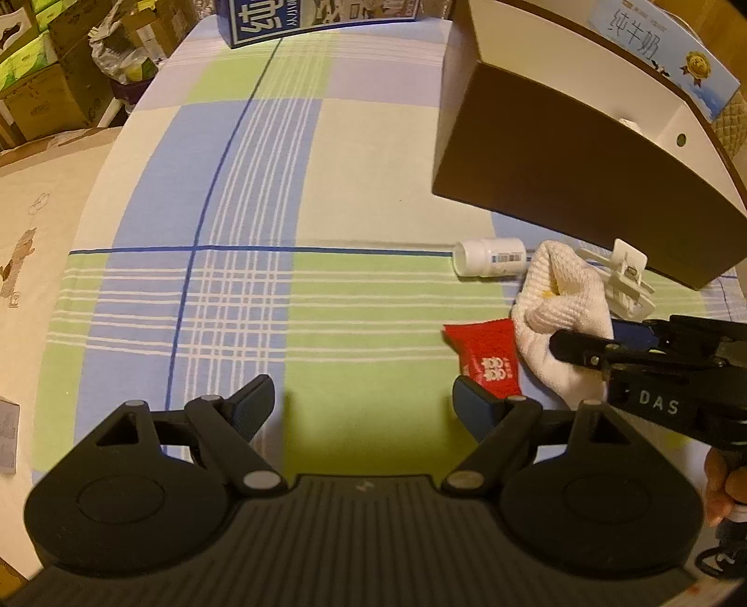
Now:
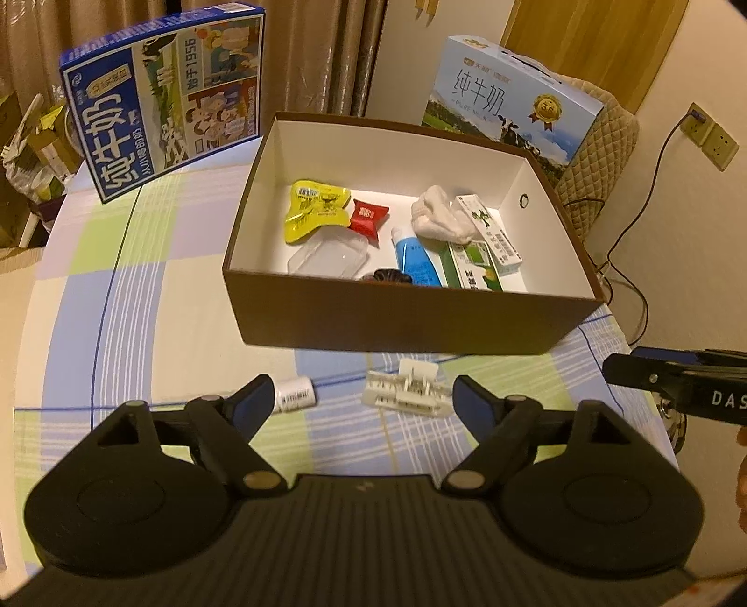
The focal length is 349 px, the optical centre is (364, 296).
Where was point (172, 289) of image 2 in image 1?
[331, 125]
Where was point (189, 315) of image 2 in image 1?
[356, 152]
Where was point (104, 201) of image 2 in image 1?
[234, 46]
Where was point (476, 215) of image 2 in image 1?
hidden
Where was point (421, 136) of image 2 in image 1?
[602, 47]
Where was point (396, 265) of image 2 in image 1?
hidden
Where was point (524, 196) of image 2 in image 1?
[682, 136]
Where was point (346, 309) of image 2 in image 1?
[588, 160]
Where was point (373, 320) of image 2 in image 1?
[603, 184]
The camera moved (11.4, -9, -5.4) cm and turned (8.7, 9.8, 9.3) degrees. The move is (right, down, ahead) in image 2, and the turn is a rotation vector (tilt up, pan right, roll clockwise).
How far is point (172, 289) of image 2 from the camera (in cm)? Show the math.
Match in image 1: (331, 125)
Lens distortion: too large to triangulate
Depth by eye ≈ 34.4 cm
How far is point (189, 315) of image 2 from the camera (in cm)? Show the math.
Match in image 1: (356, 152)
Lens distortion: too large to triangulate
Depth by eye ≈ 33.2 cm
